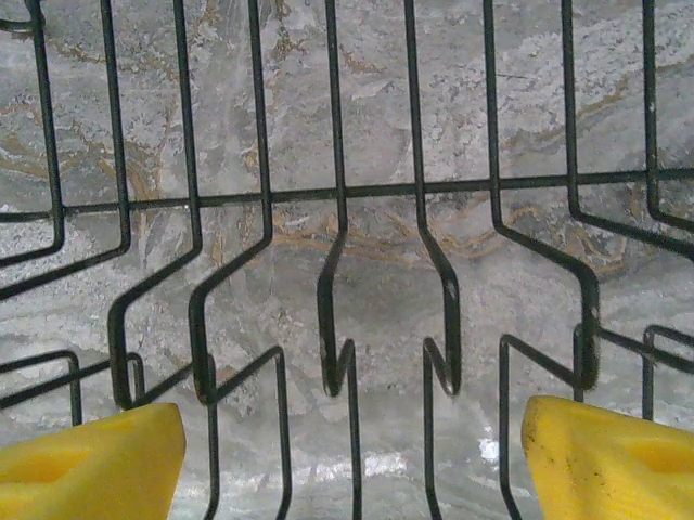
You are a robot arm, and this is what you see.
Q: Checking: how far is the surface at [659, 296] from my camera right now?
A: around 16.4 centimetres
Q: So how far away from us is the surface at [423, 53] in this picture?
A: around 16.1 centimetres
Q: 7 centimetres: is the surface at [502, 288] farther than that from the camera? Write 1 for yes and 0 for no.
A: 1
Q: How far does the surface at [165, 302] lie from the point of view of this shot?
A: around 17.3 centimetres
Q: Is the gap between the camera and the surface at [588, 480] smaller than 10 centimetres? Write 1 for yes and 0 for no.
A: 1
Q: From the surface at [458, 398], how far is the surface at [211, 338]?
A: around 10.2 centimetres
